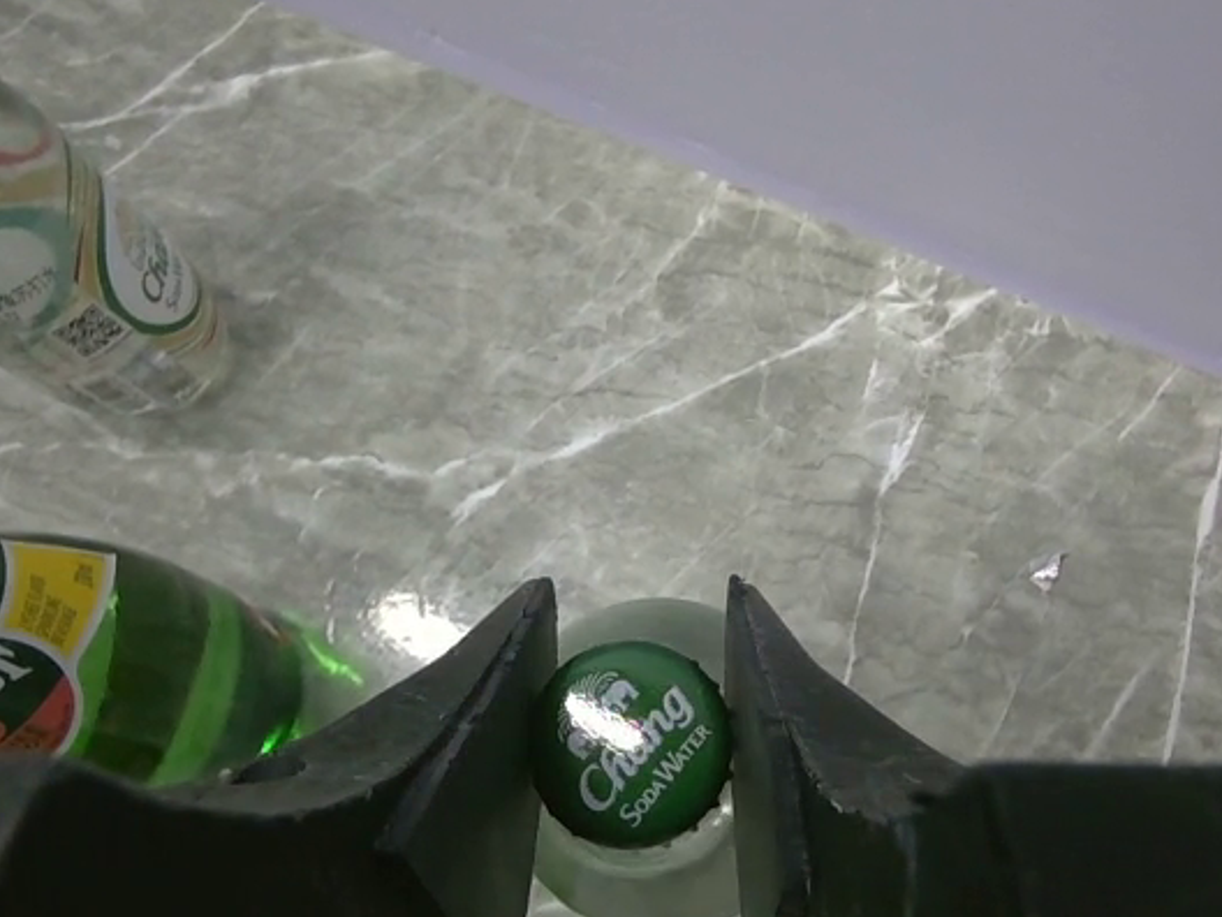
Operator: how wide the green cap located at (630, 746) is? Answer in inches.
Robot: Roughly 0.7 inches
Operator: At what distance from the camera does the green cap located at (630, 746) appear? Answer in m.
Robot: Roughly 0.106 metres
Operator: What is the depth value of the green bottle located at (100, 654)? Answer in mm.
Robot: Roughly 196 millimetres
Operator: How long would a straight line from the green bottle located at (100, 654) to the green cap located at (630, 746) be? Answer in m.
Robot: Roughly 0.149 metres
